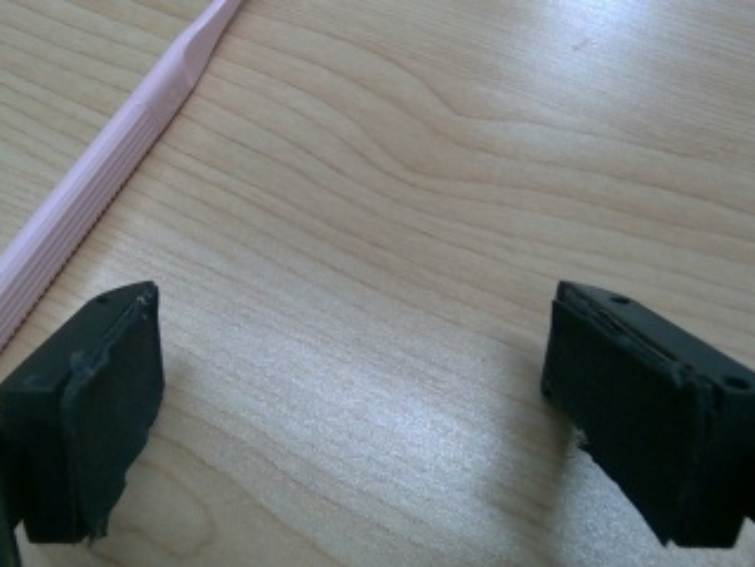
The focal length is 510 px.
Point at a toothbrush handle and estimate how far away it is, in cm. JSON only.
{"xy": [53, 223], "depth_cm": 11.3}
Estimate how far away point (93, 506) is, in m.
0.065
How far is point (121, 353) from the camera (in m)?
0.073
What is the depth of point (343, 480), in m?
0.095
